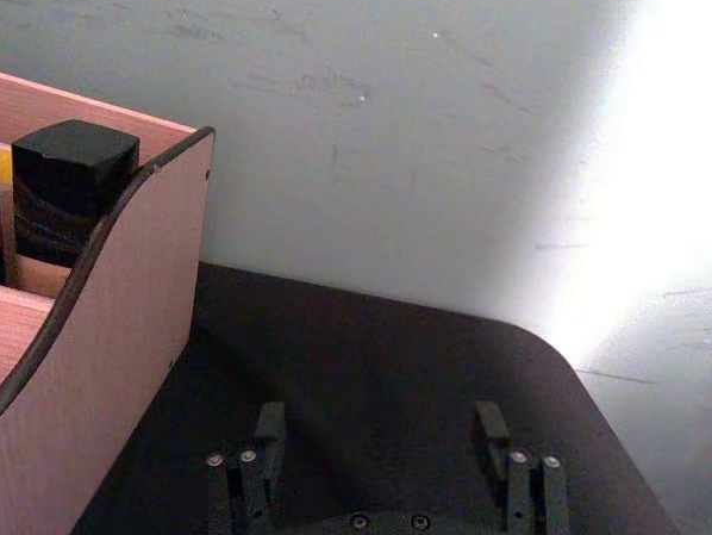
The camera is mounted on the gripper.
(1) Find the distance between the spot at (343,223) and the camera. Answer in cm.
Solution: 37.2 cm
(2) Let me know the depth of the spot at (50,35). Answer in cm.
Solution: 29.6 cm
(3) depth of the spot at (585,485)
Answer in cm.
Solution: 28.6 cm
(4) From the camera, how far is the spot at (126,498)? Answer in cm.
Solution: 20.3 cm
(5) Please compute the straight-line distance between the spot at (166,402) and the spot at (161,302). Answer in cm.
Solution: 6.4 cm
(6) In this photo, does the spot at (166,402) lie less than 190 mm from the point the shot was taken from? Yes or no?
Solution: No
